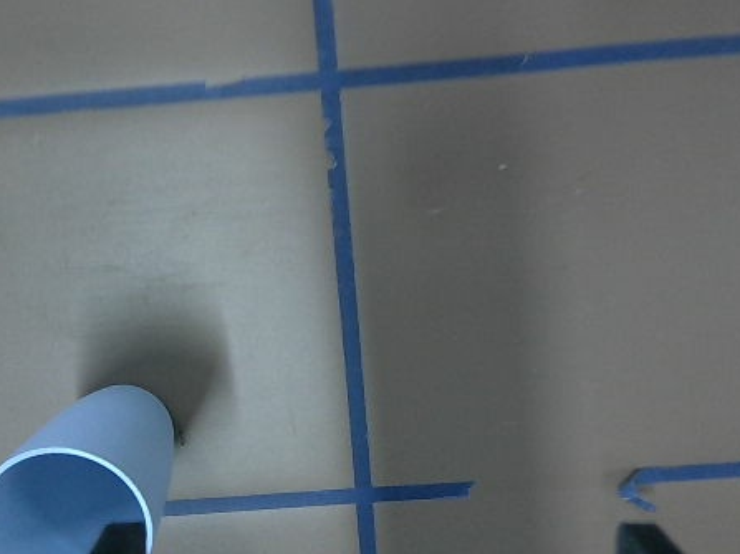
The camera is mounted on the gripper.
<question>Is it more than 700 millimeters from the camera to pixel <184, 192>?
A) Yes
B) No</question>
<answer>B</answer>
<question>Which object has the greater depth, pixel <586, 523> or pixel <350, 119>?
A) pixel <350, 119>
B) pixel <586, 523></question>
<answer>B</answer>
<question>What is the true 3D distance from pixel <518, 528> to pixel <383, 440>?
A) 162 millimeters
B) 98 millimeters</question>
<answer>B</answer>
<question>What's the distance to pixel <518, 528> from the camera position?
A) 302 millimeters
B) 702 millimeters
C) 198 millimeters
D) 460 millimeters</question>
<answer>D</answer>
